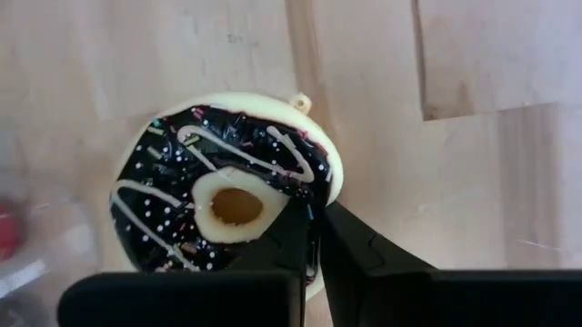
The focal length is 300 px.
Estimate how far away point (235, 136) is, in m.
0.093
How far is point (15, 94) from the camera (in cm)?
13.2
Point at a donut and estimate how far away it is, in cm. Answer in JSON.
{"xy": [233, 153], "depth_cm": 9.4}
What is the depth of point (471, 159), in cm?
10.7
